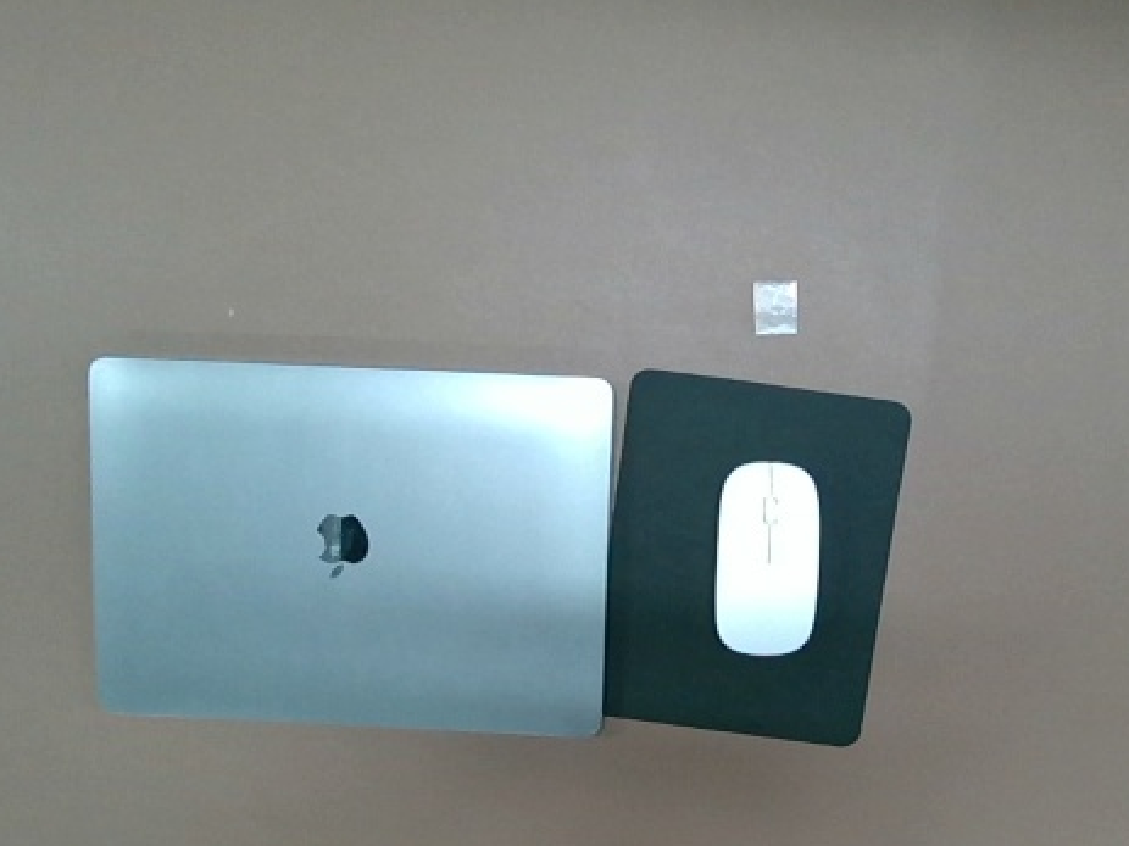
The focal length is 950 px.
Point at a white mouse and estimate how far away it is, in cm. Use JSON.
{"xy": [769, 505], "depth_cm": 54.7}
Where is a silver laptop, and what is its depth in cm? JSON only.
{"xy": [337, 542], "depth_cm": 54.6}
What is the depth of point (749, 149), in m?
0.530
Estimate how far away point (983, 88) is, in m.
0.524
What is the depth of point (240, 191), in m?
0.536
